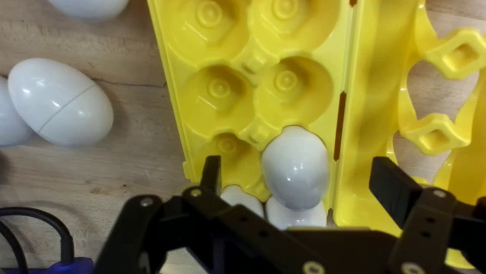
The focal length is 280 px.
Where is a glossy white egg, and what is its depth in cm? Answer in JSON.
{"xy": [294, 157], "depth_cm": 17.3}
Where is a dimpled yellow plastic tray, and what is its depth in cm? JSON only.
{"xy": [259, 60], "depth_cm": 15.3}
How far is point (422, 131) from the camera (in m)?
0.166
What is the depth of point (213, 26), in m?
0.170
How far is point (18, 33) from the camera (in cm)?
17.5
